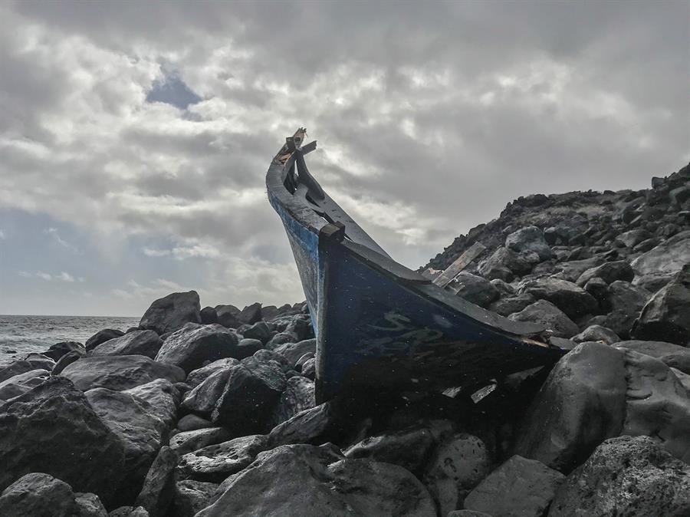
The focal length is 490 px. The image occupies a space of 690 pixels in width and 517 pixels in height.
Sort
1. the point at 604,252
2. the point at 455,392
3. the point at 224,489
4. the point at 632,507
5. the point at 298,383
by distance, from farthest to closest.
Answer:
the point at 604,252
the point at 298,383
the point at 455,392
the point at 224,489
the point at 632,507

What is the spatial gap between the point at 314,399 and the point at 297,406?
1.45 feet

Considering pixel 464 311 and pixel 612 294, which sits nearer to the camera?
pixel 464 311

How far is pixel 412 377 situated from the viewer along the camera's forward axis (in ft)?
13.4

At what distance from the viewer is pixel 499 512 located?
2.73m

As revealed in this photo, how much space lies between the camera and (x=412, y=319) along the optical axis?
3.72 m

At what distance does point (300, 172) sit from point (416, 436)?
7287mm

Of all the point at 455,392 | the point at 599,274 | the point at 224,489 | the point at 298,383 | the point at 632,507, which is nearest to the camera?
the point at 632,507

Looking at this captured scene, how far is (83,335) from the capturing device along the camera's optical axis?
39.0m

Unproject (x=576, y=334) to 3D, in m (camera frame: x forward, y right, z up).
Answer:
(5.59, 2.63, -0.87)

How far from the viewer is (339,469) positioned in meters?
3.09

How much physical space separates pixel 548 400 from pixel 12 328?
2047 inches

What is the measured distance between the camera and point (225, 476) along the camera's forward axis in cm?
356

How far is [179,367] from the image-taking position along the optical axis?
7.09 m

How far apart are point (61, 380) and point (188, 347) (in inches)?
160

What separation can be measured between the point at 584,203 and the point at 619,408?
23.4 meters

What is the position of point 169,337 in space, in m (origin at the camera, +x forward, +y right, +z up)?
(8.44, -3.02, -1.36)

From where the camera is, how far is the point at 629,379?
3365mm

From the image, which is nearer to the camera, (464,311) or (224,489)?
(224,489)

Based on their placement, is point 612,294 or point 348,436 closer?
point 348,436

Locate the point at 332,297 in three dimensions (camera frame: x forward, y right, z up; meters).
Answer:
(3.77, -0.10, -0.30)

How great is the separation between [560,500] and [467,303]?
177cm

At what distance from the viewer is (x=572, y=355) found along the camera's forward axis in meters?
3.55
